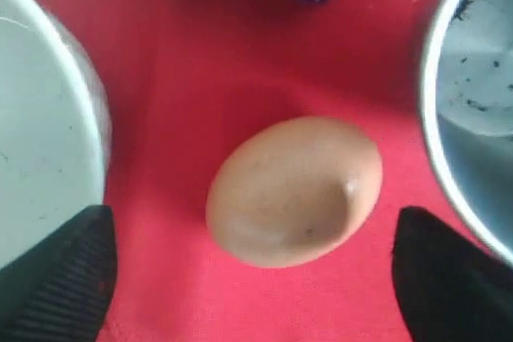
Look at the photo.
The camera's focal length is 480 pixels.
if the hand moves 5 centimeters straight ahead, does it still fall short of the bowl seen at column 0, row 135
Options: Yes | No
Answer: Yes
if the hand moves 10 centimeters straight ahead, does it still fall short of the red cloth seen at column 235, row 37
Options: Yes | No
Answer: No
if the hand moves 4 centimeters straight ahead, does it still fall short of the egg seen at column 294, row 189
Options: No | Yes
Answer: No
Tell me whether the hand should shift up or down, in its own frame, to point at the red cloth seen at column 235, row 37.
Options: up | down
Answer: up
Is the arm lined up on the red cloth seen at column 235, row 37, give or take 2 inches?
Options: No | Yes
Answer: Yes
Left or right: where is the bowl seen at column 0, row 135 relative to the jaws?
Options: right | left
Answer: left
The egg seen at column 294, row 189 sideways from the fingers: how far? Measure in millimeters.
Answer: right by 11 millimeters
